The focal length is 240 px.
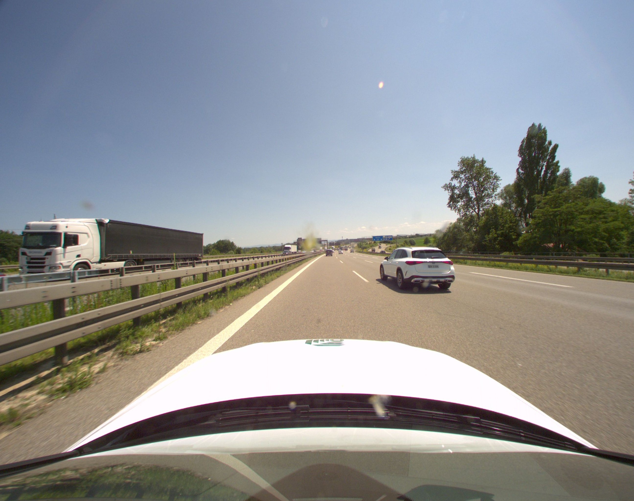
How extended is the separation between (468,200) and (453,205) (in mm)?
7244

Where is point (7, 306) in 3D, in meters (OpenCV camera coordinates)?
(-3.46, 0.63, 2.62)

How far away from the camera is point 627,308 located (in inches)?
233

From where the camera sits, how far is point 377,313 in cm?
567

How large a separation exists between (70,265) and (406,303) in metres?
21.0

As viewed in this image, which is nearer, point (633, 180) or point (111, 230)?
point (111, 230)

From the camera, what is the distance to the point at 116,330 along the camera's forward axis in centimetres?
425

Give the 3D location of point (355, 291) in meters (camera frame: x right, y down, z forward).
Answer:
(1.26, 1.56, 8.91)

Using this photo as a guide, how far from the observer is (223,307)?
6503 millimetres

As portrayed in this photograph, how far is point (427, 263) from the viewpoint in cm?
733

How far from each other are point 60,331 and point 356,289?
26.0ft

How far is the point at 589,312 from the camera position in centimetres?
562

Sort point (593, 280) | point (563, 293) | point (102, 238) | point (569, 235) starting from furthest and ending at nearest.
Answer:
point (569, 235)
point (102, 238)
point (593, 280)
point (563, 293)

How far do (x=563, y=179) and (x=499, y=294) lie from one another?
71389mm

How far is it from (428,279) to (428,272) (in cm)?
21

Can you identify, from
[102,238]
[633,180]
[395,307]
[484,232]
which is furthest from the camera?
[484,232]

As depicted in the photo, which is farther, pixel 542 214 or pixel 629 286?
pixel 542 214

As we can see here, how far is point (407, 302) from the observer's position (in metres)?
6.92

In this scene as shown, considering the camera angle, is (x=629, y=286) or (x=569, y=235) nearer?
(x=629, y=286)

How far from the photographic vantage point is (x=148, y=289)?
22.4 ft

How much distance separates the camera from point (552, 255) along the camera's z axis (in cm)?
3308

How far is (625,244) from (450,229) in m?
41.1

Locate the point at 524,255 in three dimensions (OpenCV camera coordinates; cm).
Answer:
(3097, 94, 3622)
